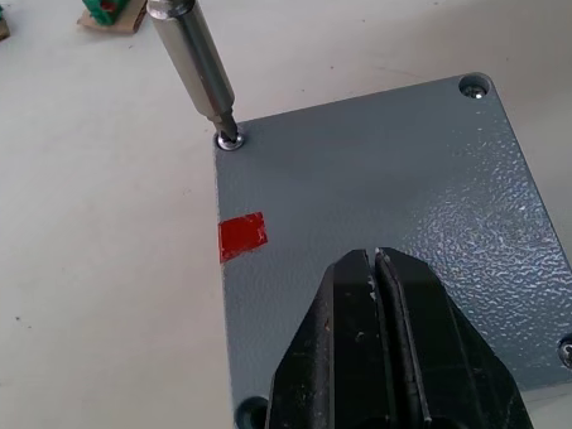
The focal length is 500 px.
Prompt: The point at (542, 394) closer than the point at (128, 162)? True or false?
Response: True

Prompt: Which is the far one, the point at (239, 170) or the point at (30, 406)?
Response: The point at (30, 406)

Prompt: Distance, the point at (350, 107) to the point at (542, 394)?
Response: Approximately 7.9 cm

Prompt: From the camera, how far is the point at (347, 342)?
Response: Approximately 6.5 cm

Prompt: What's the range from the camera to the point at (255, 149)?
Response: Approximately 12.5 cm

